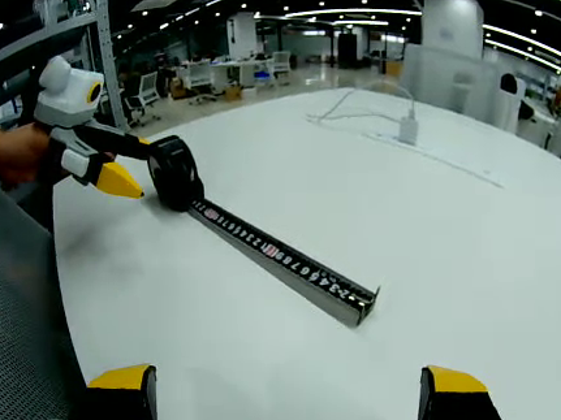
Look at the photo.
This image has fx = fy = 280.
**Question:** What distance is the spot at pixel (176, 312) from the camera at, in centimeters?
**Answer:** around 19.8 cm

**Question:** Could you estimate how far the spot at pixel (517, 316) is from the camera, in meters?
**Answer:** around 0.165 m

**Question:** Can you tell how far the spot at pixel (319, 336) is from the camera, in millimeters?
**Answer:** around 179 mm

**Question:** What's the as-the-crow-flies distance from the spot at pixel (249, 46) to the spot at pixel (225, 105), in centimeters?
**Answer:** around 254.5 cm

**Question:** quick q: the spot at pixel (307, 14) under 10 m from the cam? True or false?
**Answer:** true

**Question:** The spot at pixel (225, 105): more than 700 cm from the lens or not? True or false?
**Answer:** false

